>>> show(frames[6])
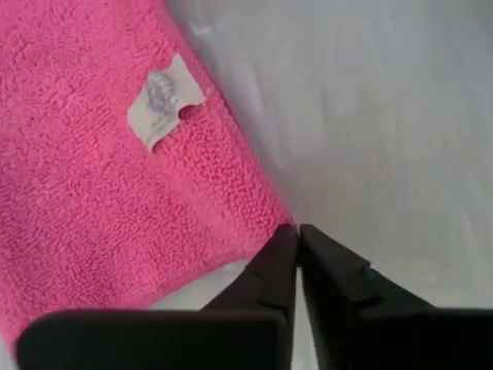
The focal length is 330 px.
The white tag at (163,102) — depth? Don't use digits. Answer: Fourteen centimetres
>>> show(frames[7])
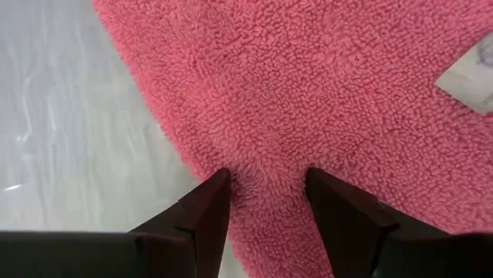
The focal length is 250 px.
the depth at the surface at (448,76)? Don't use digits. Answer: Ten centimetres
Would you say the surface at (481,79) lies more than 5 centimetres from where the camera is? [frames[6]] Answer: Yes
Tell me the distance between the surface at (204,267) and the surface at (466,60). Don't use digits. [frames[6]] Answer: Fourteen centimetres
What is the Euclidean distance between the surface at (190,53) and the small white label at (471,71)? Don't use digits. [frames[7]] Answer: Eleven centimetres
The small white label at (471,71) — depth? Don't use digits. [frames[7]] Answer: Nine centimetres
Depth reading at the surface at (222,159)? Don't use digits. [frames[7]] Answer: Eleven centimetres
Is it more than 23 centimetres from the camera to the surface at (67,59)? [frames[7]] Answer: No
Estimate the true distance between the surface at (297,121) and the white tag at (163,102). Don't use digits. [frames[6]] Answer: Six centimetres
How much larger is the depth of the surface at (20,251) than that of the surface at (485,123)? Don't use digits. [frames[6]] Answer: Three centimetres
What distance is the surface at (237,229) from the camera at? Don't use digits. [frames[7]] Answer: Eleven centimetres
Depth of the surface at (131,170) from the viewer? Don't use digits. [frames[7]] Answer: Twelve centimetres
